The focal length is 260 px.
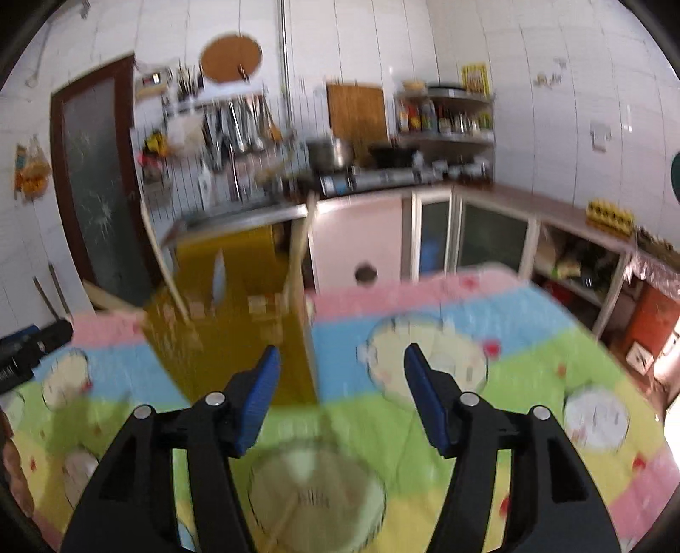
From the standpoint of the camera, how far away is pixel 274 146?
1.33 m

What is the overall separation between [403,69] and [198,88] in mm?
1480

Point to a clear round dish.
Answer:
(317, 489)

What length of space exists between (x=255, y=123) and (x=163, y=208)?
0.71 metres

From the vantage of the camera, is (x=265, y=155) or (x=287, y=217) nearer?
(x=287, y=217)

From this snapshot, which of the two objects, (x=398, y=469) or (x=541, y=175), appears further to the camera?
(x=541, y=175)

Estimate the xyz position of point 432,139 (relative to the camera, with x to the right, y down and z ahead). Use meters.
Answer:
(0.709, -1.076, 1.723)

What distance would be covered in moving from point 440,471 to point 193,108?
1.60 meters

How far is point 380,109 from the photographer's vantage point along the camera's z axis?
154.8 centimetres

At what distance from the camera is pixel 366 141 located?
1.60 metres

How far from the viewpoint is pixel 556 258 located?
1.00 metres

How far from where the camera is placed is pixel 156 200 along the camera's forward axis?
1.18 metres

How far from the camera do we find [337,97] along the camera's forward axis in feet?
4.57

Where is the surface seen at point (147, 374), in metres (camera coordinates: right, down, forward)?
(-0.269, 0.133, 0.273)

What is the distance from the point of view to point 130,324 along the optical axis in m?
0.37

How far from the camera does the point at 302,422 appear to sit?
0.23 metres

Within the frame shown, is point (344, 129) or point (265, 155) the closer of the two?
point (265, 155)

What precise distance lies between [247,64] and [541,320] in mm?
1717
